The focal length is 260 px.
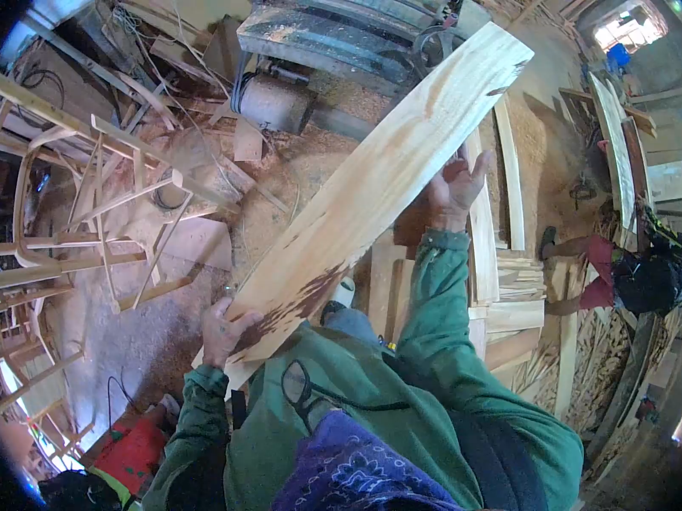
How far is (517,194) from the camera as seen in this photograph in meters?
1.331

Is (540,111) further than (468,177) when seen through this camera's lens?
Yes

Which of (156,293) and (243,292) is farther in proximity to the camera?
(156,293)

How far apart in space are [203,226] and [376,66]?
3.452ft

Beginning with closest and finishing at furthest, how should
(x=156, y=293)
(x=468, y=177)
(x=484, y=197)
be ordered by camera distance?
(x=468, y=177) < (x=156, y=293) < (x=484, y=197)

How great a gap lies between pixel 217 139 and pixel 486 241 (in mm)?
1411

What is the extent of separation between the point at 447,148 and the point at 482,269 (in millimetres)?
769

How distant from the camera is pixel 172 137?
1.149m

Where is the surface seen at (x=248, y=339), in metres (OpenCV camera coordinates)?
(-0.179, 0.162, 0.466)

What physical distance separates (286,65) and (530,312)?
168.6cm

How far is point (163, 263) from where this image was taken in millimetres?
1217

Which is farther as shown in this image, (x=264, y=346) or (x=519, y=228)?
(x=519, y=228)

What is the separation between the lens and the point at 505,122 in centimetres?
134.5

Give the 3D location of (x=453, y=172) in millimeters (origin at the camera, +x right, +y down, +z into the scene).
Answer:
(193, -141, 406)

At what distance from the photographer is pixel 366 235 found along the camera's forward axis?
41.9 centimetres

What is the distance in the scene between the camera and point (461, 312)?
0.363 m

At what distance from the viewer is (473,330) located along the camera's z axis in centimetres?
102.3

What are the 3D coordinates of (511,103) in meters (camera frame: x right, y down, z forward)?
(1.208, -1.069, 1.333)

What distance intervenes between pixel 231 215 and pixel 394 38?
1.098 m

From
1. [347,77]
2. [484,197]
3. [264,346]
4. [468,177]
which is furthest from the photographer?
[484,197]

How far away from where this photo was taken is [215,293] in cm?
121.3

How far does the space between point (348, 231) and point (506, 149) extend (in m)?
1.539

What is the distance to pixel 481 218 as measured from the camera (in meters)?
1.000
